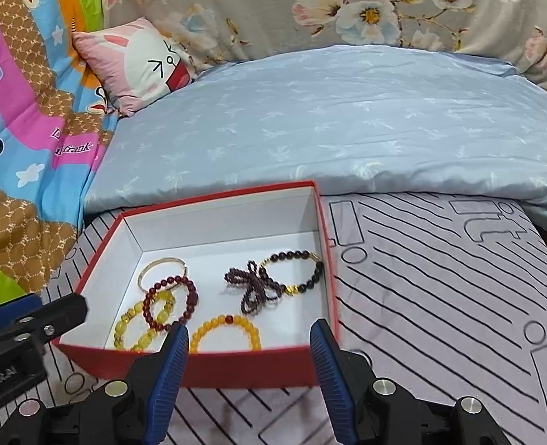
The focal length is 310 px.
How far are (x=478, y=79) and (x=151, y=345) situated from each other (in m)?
1.024

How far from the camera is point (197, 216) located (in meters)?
0.332

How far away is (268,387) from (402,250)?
18.8 cm

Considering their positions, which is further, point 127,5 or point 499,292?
point 127,5

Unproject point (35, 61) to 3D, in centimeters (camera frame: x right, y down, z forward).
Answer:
(-56.7, -42.4, 50.6)

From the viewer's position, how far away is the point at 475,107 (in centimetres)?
51.8

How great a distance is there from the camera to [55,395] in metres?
0.211

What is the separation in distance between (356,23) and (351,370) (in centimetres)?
110.5

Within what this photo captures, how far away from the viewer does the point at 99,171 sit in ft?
1.720

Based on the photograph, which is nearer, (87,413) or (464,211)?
(87,413)

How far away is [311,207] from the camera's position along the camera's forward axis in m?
0.322

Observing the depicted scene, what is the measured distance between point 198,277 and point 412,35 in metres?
1.070

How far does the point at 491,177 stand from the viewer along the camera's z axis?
0.327 m

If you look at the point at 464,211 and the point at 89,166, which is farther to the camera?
the point at 89,166

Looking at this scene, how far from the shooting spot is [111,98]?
79.2cm

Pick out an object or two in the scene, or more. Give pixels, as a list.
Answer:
- dark purple bead bracelet (276, 277)
- orange bead bracelet (226, 334)

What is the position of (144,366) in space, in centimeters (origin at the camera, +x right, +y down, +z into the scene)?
(-4.0, 4.5, 8.3)

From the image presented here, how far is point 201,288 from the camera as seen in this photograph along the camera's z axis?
0.300 metres
